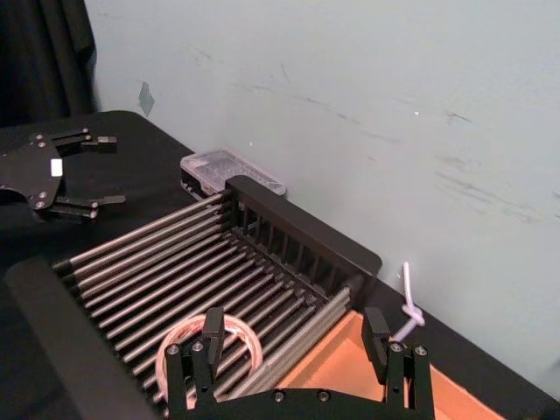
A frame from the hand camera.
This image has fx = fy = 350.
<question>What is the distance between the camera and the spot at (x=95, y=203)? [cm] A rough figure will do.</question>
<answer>32</answer>
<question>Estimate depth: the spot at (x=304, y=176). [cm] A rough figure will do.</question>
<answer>50</answer>
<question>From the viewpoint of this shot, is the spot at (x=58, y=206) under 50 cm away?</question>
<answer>yes</answer>
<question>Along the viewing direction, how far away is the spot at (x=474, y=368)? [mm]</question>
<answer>355</answer>
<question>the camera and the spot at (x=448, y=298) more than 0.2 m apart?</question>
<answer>yes</answer>
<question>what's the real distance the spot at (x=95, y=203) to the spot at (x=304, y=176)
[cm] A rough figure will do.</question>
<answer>28</answer>
